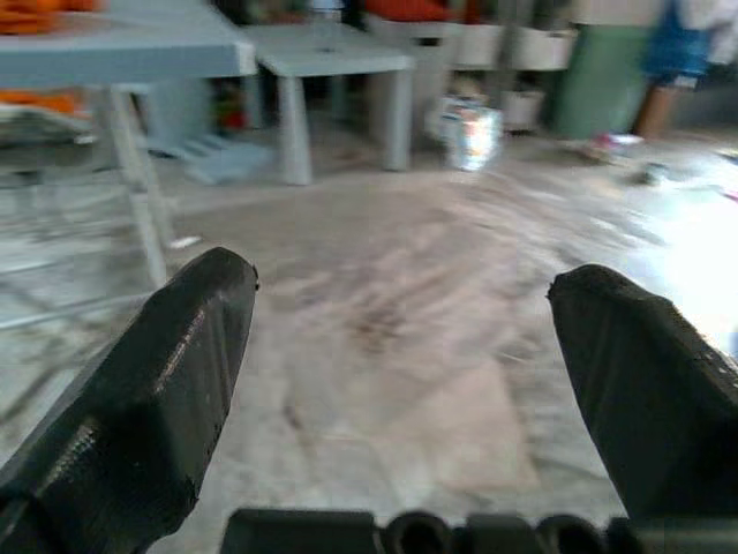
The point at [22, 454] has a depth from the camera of 6.0 centimetres.
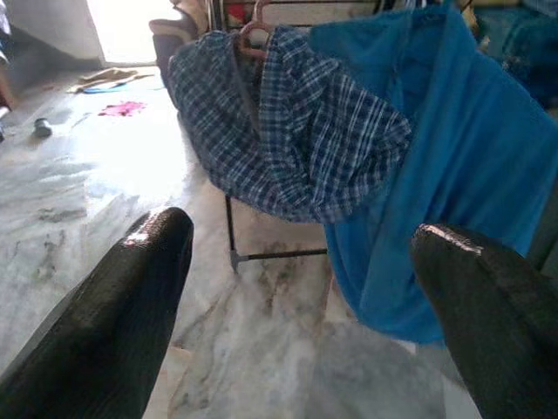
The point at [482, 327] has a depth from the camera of 7.2 centimetres.
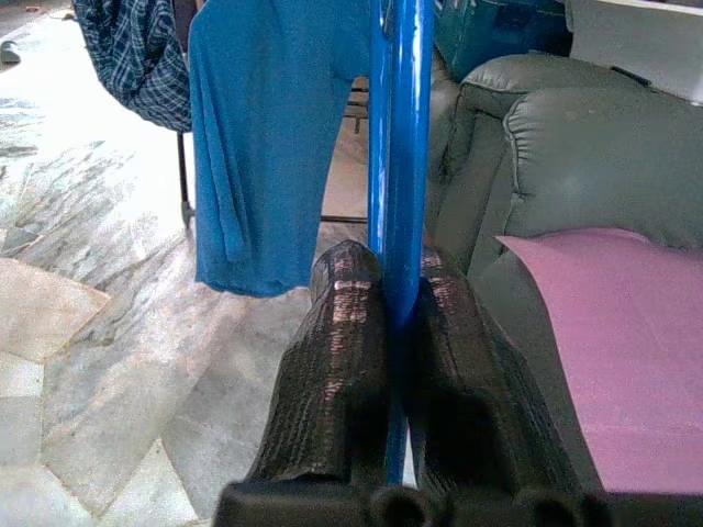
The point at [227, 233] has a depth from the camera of 62.1 centimetres.
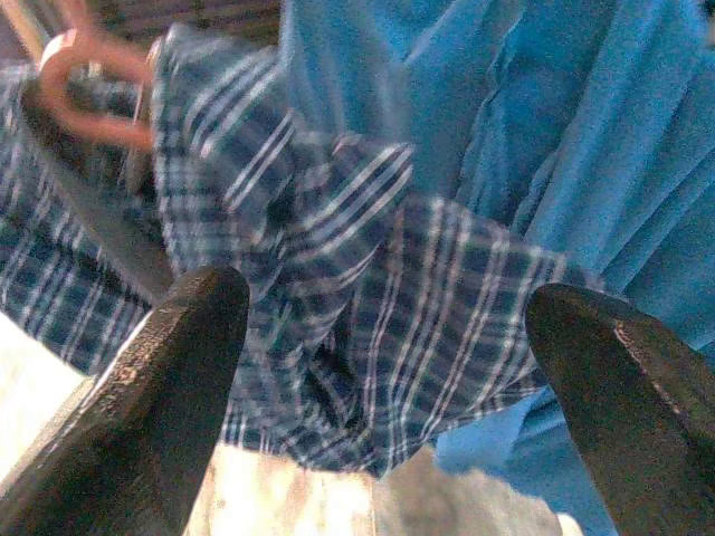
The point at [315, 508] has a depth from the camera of 74.2 centimetres.
